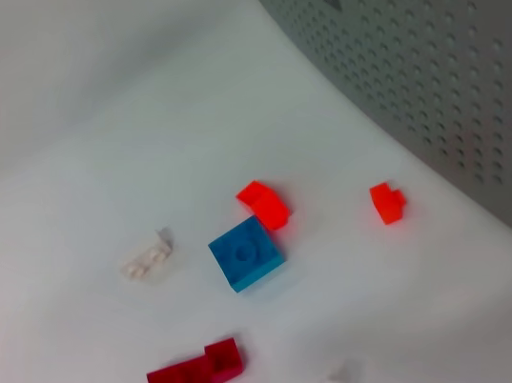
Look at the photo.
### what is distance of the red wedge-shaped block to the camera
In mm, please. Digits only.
327

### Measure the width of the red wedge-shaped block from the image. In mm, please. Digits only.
18

